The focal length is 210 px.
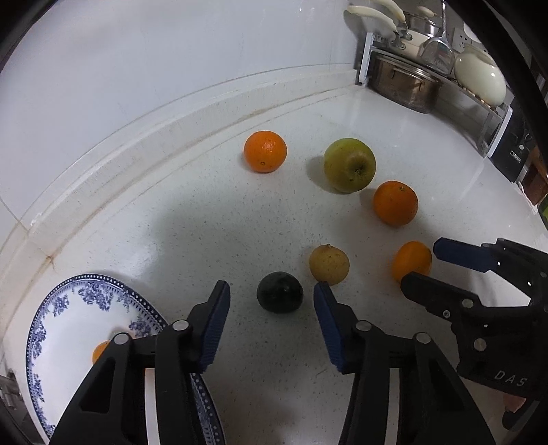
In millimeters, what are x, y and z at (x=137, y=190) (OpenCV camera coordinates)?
(-147, -46, 194)

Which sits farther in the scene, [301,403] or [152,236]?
[152,236]

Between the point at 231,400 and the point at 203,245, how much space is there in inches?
4.48

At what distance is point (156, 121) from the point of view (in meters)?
0.186

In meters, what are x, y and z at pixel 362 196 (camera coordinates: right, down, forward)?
(0.087, -0.034, 0.186)

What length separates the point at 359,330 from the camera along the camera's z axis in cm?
7.0

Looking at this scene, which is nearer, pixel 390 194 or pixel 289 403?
pixel 289 403

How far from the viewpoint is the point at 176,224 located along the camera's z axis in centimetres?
16.8

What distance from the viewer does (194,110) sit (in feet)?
0.679

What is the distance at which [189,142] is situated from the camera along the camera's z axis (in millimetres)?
228

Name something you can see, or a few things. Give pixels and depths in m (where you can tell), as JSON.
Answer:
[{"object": "small orange fruit", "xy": [99, 351]}, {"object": "steel pot", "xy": [404, 85], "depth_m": 0.329}, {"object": "blue-patterned plate", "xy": [61, 318]}, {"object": "green apple", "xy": [349, 165], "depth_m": 0.158}, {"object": "raised ledge", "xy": [171, 136], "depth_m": 0.204}, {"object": "dish rack", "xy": [463, 88]}]

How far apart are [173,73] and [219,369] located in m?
0.275

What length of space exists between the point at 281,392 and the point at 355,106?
431 millimetres

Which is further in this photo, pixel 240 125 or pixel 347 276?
pixel 240 125

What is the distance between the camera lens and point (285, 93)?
0.292m

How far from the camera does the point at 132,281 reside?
13.7cm

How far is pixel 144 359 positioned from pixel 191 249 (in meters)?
0.102

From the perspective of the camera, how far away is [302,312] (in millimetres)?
128
